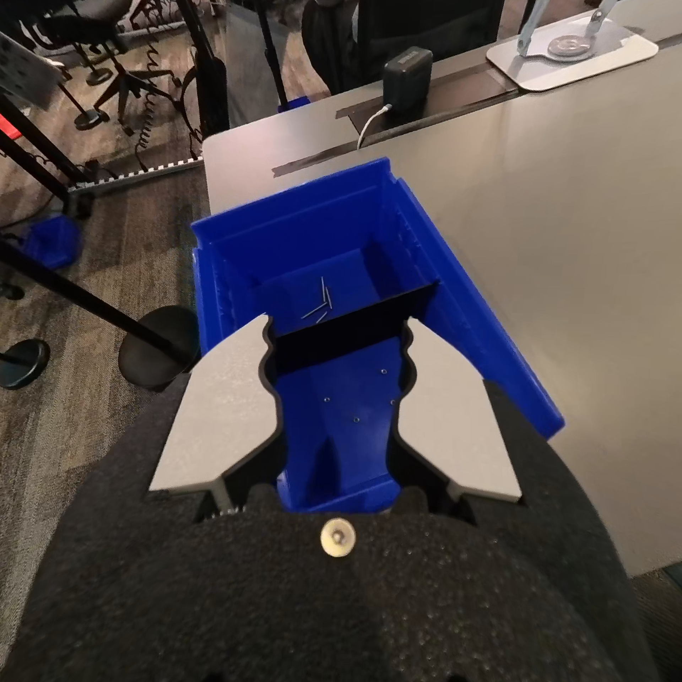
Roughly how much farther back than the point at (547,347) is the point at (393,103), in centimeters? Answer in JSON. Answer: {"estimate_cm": 18.6}
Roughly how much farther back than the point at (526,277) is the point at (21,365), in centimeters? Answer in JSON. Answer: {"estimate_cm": 96.6}
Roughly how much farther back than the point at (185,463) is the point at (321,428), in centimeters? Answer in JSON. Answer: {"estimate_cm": 22.1}
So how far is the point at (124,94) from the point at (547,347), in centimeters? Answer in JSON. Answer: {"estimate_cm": 303.6}
